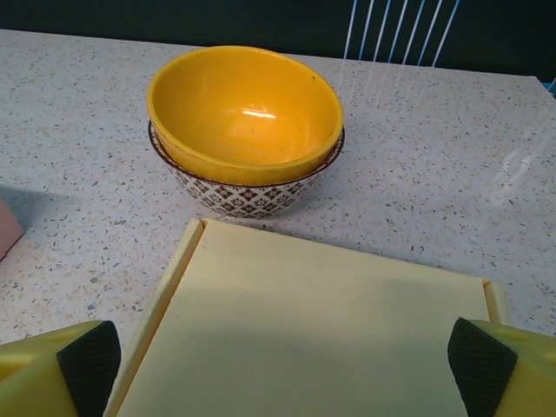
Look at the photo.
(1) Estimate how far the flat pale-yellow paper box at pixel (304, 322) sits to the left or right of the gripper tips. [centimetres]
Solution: right: 0.9 cm
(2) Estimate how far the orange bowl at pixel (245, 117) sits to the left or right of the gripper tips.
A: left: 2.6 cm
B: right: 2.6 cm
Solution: A: left: 2.6 cm
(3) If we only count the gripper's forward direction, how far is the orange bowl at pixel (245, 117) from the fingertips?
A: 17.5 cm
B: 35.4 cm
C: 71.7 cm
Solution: A: 17.5 cm
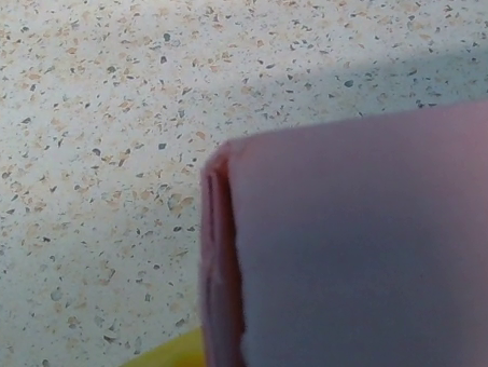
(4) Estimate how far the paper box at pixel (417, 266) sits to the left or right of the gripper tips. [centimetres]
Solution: right: 1.1 cm
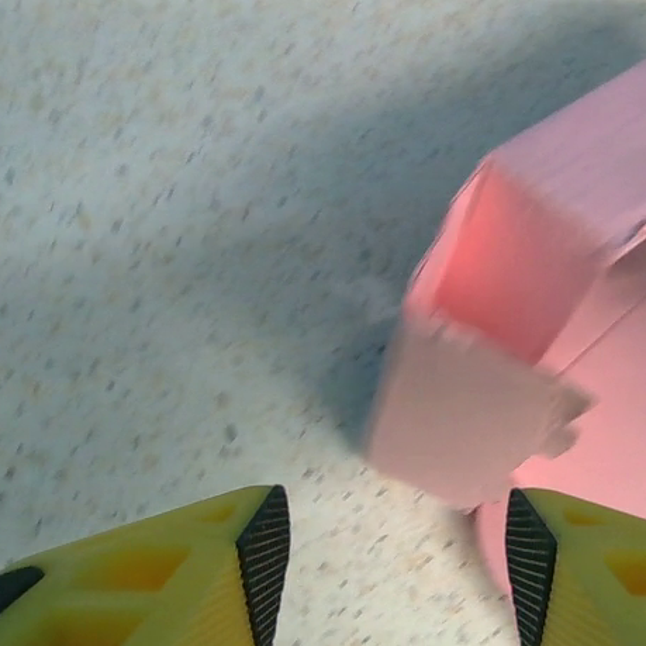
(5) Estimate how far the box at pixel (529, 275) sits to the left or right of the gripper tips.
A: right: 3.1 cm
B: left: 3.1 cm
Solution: A: right: 3.1 cm
